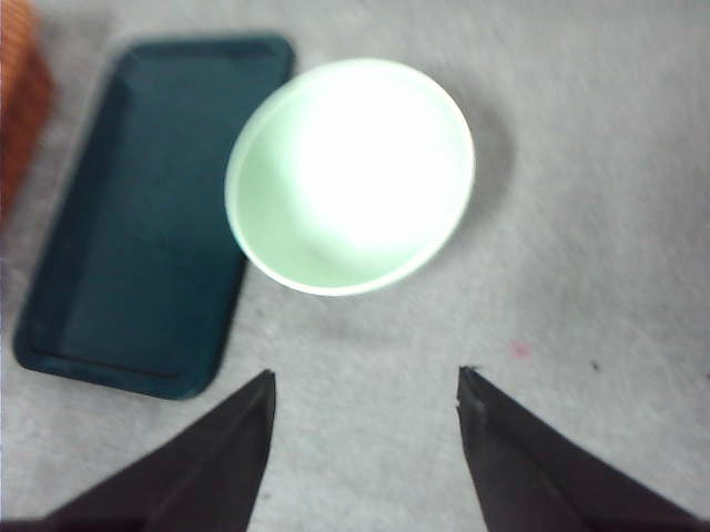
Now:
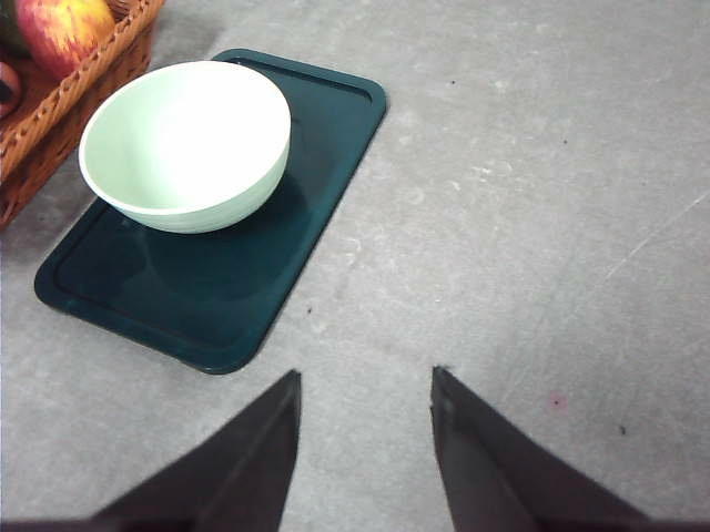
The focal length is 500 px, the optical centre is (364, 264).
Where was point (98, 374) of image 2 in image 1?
[89, 421]
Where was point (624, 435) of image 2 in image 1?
[596, 371]
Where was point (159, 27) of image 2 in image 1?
[50, 35]
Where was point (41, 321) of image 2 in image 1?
[32, 383]
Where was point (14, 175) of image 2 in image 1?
out of view
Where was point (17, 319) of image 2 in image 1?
[12, 386]
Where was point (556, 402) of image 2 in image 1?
[519, 351]
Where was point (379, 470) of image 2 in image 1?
[354, 459]
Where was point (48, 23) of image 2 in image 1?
out of view
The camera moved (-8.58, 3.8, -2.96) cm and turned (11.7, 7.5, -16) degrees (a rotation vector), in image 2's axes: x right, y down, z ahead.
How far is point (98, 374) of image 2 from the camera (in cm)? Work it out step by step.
Match in image 1: (89, 421)
Lens distortion: small
With the camera's turn undone = (89, 421) rotated by (-11.7, -7.5, 16) degrees = (-85, 452)
Shift in x = -85 − 98 = -183 px
Pixels from centre = -85 − 364 = -449 px
Depth = (focal length × move right − pixels from centre × move ahead) / shift = (500 × (-8.58) − (-449) × (-2.96)) / (-183) = (-4290 − 1329.04) / (-183) = -5619.04 / (-183) = 30.7 cm
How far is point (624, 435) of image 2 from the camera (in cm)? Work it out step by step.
Match in image 1: (596, 371)
Lens distortion: small
With the camera's turn undone = (596, 371) rotated by (-11.7, -7.5, 16) degrees = (483, 530)
Shift in x = 483 − 624 = -141 px
Pixels from centre = 483 − 364 = 119 px
Depth = (focal length × move right − pixels from centre × move ahead) / shift = (500 × (-8.58) − 119 × (-2.96)) / (-141) = (-4290 − (-352.24)) / (-141) = -3937.76 / (-141) = 27.9 cm
